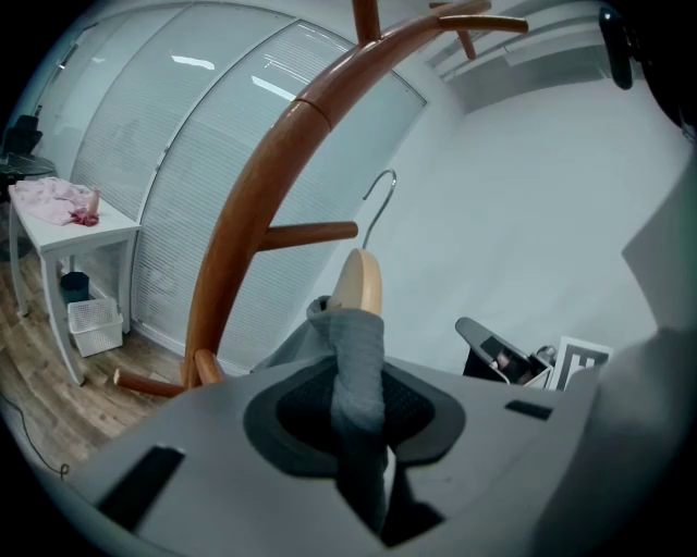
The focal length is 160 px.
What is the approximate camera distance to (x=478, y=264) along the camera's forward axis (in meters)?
0.46

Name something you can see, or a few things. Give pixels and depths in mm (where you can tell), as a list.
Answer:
- hanger (359,286)
- garment (354,347): 87 mm
- thin metal hook (381,209)

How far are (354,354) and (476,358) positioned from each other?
0.633 ft

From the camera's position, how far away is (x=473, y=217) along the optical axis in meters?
0.51

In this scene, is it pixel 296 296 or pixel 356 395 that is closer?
pixel 356 395

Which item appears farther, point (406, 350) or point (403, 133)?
point (403, 133)

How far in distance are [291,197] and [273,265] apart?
0.36 meters

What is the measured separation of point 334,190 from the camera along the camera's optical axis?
80.4 centimetres

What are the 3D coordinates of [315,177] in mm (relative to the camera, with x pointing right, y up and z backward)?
(-171, 509, -750)

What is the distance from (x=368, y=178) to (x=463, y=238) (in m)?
0.61

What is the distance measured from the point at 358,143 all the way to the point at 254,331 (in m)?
1.25

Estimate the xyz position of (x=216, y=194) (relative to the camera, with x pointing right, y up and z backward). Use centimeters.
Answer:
(-64.0, 40.5, -61.3)

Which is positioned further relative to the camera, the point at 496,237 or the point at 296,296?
the point at 296,296

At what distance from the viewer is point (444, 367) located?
41.9 centimetres

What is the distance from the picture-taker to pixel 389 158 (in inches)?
32.52

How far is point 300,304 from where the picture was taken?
93.0cm

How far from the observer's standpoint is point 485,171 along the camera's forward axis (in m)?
0.51

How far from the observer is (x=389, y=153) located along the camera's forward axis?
0.82 m
